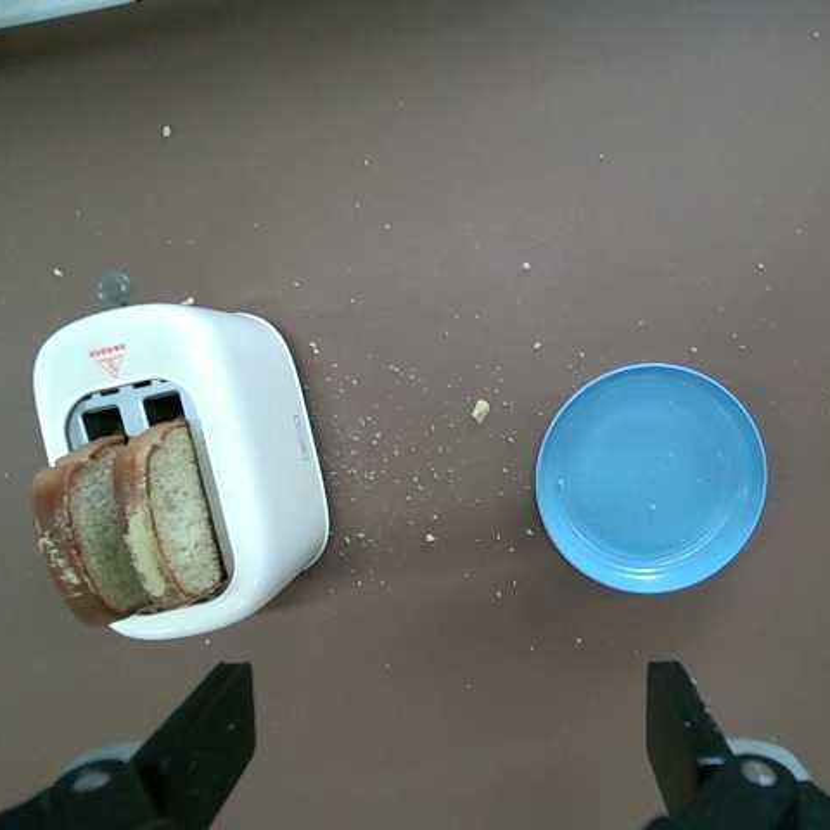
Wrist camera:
(1) If air were blown at the toaster from the outside inward toward the photo's middle, which way would the toaster be pushed, left or right? Answer in JSON.
Solution: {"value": "right"}
(2) Is there more horizontal room between the toaster and the left edge of the photo than between it and the right edge? Answer in JSON.
Solution: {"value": "no"}
